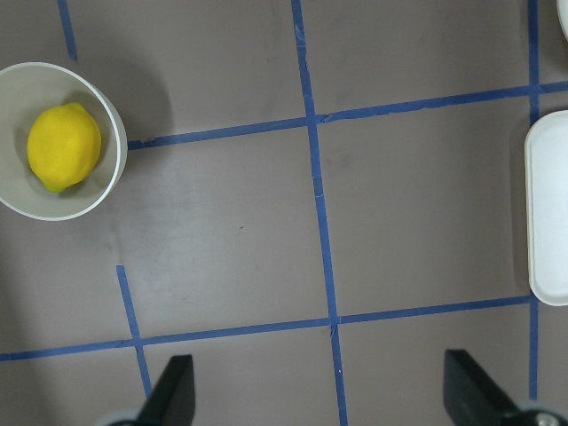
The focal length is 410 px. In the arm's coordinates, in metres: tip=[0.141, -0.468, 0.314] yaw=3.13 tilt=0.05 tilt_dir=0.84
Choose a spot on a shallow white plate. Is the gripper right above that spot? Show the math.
Shallow white plate: pixel (547, 138)
Spot straight below the gripper: (306, 222)
Offset right in the image ≈ 0.259 m
Offset up in the image ≈ 0.089 m
Image right, in the arm's axes = (cos(yaw), sin(yaw)) = (cos(3.13), sin(3.13)) = (-1.000, 0.012)
Image up, in the arm's axes = (-sin(yaw), cos(yaw)) = (-0.012, -1.000)
Move = offset right × image right + offset up × image up = 0.259 × (-1.000, 0.012) + 0.089 × (-0.012, -1.000) = (-0.260, -0.086) m
New position = tip + move = (0.141, -0.468) + (-0.260, -0.086) = (-0.119, -0.554) m
Distance to move = √((-0.260)² + (-0.086)²) = 0.274 m
Lined up (within 0.02 m)? 0.274 ≥ 0.02, so no
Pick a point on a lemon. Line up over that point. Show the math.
Lemon: pixel (64, 139)
Spot straight below the gripper: (306, 222)
Offset right in the image ≈ -0.234 m
Offset up in the image ≈ 0.096 m
Image right, in the arm's axes = (cos(yaw), sin(yaw)) = (cos(3.13), sin(3.13)) = (-1.000, 0.012)
Image up, in the arm's axes = (-sin(yaw), cos(yaw)) = (-0.012, -1.000)
Move = offset right × image right + offset up × image up = -0.234 × (-1.000, 0.012) + 0.096 × (-0.012, -1.000) = (0.233, -0.099) m
New position = tip + move = (0.141, -0.468) + (0.233, -0.099) = (0.374, -0.567) m
Distance to move = √(0.233² + (-0.099)²) = 0.253 m
Already lined up (within 0.02 m)? 0.253 ≥ 0.02, so no
